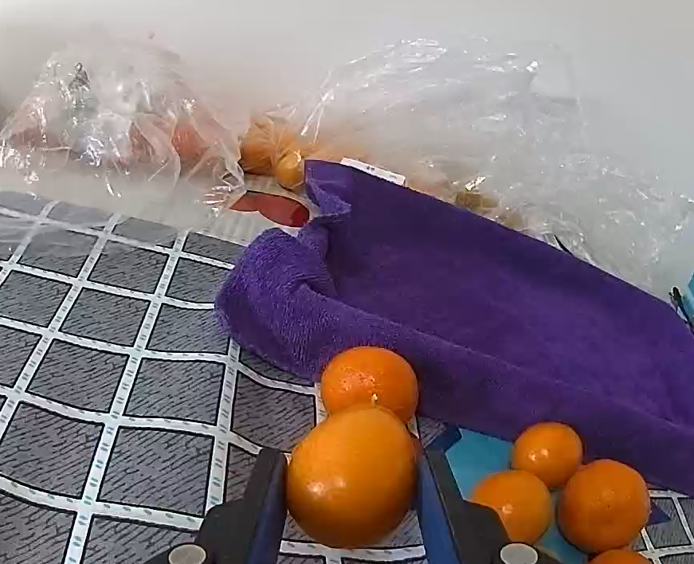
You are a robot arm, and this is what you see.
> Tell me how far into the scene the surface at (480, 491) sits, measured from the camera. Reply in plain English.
Estimated at 168 mm.
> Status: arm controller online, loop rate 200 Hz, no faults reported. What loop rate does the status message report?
200 Hz
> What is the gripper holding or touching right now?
It has a round orange fruit between its jaws.
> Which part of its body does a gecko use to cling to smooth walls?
A gecko clings with its toe pads, which are covered in tiny hairs.
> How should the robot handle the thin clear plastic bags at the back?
Pinch a loose fold gently and lift slowly, so the thin plastic doesn't tear or snag.
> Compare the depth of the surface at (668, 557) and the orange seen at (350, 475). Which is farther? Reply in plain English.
The more distant is the surface at (668, 557).
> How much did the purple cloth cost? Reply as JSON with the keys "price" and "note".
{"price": null, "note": "The price can't be told from the photo."}
